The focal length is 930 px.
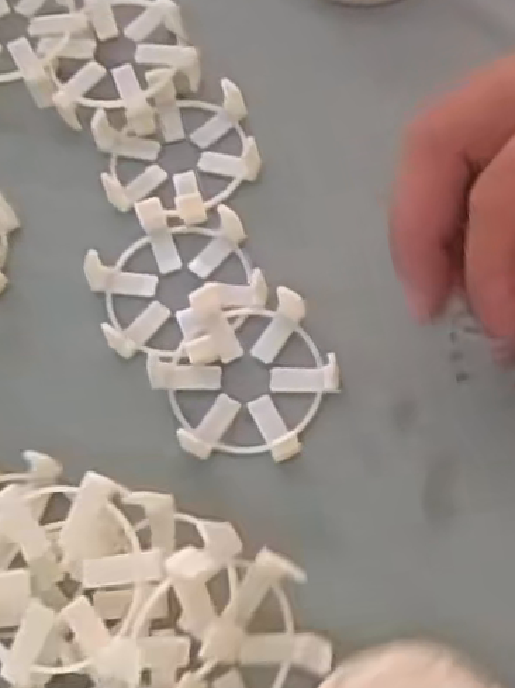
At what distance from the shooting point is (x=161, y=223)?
33.6 cm

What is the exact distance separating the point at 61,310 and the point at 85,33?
0.11 meters

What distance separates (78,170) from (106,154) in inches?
0.48

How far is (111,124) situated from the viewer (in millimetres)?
354

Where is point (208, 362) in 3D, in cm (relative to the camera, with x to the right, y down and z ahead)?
(-1.6, 0.7, 31.1)

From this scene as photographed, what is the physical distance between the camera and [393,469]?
288mm

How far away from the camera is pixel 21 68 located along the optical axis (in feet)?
1.18

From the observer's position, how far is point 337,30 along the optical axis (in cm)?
37.4

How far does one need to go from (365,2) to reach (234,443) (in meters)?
0.19

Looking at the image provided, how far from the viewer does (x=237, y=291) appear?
0.32 m

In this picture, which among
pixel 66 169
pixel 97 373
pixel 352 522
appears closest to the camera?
pixel 352 522

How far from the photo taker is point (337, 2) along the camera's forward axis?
378 millimetres

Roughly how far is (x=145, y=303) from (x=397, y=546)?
0.12m

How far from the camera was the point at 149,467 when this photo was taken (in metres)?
0.30

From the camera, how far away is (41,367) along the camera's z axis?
1.052 feet

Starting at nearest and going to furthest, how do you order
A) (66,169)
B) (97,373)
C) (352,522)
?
(352,522)
(97,373)
(66,169)

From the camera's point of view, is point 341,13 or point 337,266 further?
point 341,13

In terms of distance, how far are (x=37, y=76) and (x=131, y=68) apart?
3.5 centimetres

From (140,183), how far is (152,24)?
66 mm

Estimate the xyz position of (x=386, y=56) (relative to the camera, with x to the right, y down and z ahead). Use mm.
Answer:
(50, -110, 366)

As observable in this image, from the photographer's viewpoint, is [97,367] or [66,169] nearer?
[97,367]

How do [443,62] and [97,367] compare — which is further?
[443,62]

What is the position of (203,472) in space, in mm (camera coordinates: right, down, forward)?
(-17, 41, 294)
